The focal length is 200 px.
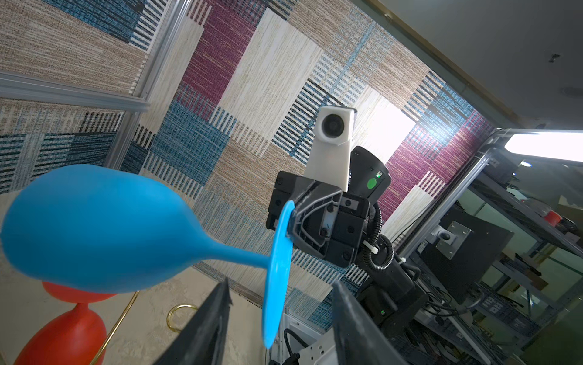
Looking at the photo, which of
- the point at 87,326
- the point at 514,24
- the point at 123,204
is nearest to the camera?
the point at 123,204

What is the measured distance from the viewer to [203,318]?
71 mm

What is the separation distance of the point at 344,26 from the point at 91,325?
30.50 inches

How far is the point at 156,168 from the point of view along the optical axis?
0.713 meters

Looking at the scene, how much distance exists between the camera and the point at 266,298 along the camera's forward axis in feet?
0.326

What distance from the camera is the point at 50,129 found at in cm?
47.3

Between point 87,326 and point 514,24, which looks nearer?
point 87,326

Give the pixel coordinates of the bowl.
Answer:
[94,227]

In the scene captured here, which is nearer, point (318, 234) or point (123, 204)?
point (123, 204)

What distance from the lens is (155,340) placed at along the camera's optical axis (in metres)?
0.490

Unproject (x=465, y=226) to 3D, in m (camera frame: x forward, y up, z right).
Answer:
(0.680, -0.156, 0.619)

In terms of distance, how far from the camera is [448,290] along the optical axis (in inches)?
24.39

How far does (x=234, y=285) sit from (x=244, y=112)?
23.86 inches

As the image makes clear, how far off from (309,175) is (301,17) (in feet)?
1.826

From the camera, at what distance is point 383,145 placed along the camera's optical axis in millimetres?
667

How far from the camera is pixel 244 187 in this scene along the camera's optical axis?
717 millimetres

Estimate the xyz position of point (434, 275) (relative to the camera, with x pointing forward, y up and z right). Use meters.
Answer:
(0.713, -0.324, 0.543)

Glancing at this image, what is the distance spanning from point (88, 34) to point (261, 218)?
62.1 cm
